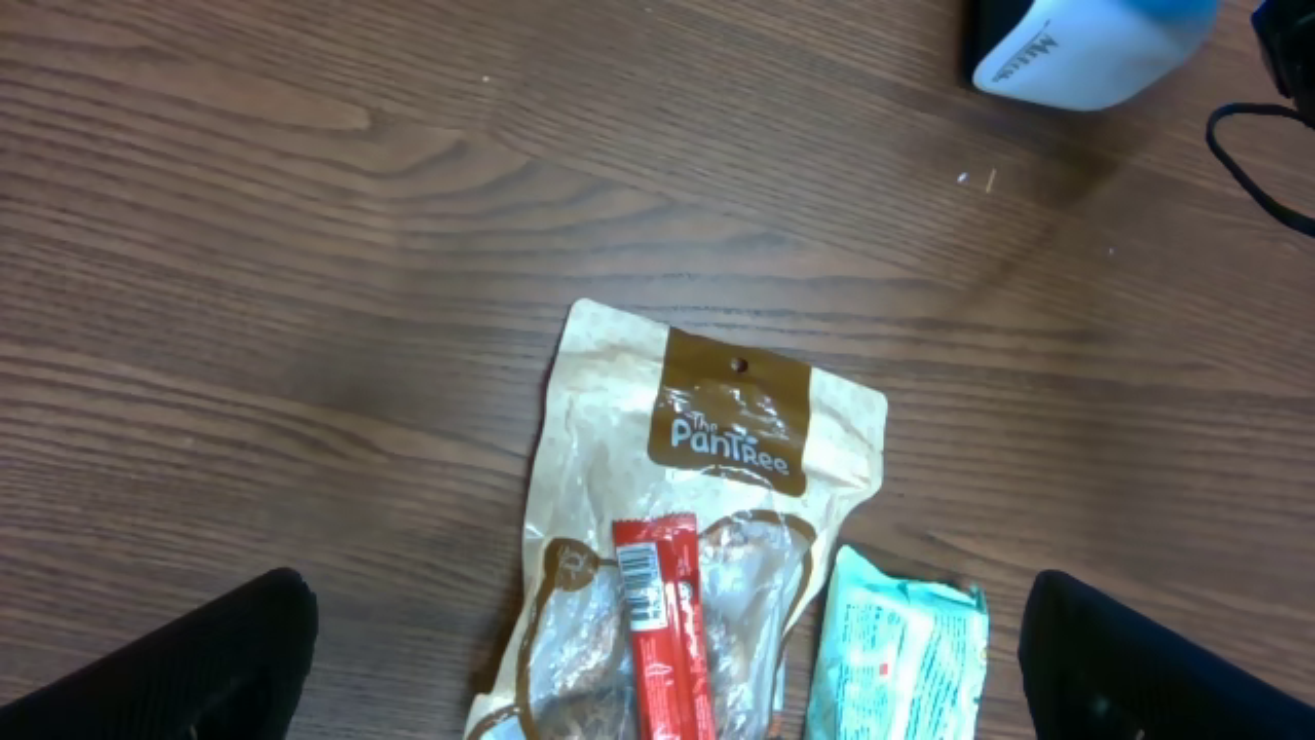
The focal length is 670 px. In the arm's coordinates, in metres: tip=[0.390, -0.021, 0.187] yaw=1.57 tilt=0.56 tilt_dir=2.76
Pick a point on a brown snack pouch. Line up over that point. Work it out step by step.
Brown snack pouch: pixel (701, 428)
Where the gripper would land: (556, 482)
Gap right in the image ~ 0.057 m
Gap up in the image ~ 0.023 m
Image right, in the arm's axes = (cos(yaw), sin(yaw)) = (cos(1.57), sin(1.57)) = (0.001, 1.000)
Image up, in the arm's axes = (-sin(yaw), cos(yaw)) = (-1.000, 0.001)
Move = gap right * image right + gap up * image up = 0.057 * (0.001, 1.000) + 0.023 * (-1.000, 0.001) = (-0.023, 0.057) m
New position = tip + move = (0.390, -0.021) + (-0.023, 0.057) = (0.367, 0.036) m
Distance to move = sqrt((-0.023)**2 + 0.057**2) = 0.061 m
Lined up already (within 0.02 m)? 0.061 >= 0.02, so no
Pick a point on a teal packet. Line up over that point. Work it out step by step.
Teal packet: pixel (907, 627)
Where the gripper would land: (556, 482)
Gap right in the image ~ 0.150 m
Gap up in the image ~ -0.062 m
Image right, in the arm's axes = (cos(yaw), sin(yaw)) = (cos(1.57), sin(1.57)) = (0.001, 1.000)
Image up, in the arm's axes = (-sin(yaw), cos(yaw)) = (-1.000, 0.001)
Move = gap right * image right + gap up * image up = 0.150 * (0.001, 1.000) + (-0.062) * (-1.000, 0.001) = (0.062, 0.150) m
New position = tip + move = (0.390, -0.021) + (0.062, 0.150) = (0.452, 0.129) m
Distance to move = sqrt(0.062**2 + 0.150**2) = 0.162 m
Lined up already (within 0.02 m)? 0.162 >= 0.02, so no
